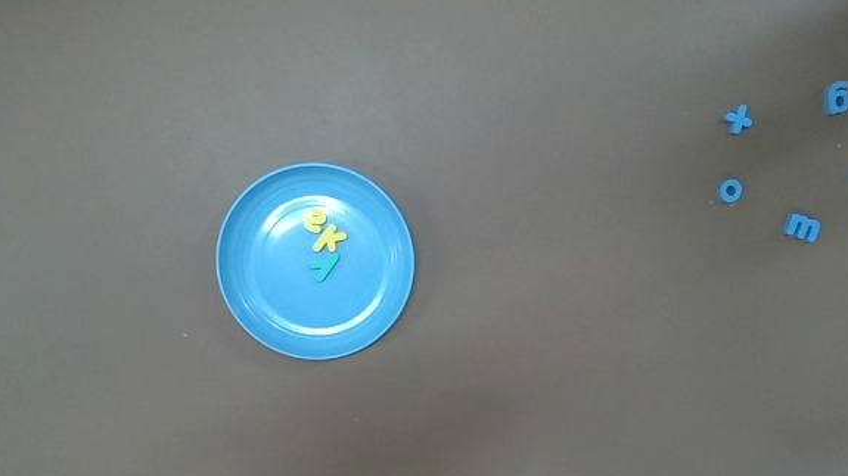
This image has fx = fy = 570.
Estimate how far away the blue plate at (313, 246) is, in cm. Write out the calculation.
True span ≈ 19.7 cm
Opposite edges: (217, 261), (413, 261)
Apparent span = 413 − 217 = 196 px
Distance from the camera = focal length × true span / apparent span = 570 × 19.7 / 196 = 57.3 cm
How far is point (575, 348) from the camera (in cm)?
63.9
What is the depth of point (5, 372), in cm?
58.8
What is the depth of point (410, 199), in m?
0.598
